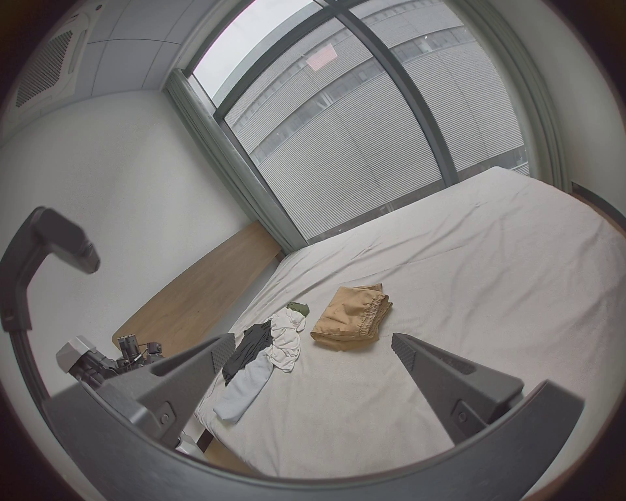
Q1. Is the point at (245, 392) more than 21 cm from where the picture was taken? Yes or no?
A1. yes

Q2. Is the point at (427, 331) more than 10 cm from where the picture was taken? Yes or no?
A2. yes

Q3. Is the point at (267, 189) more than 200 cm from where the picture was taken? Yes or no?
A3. no

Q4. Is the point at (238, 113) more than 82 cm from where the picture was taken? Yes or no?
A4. yes

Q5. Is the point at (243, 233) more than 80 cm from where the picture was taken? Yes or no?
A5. yes

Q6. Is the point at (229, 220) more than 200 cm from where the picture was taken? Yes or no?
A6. no

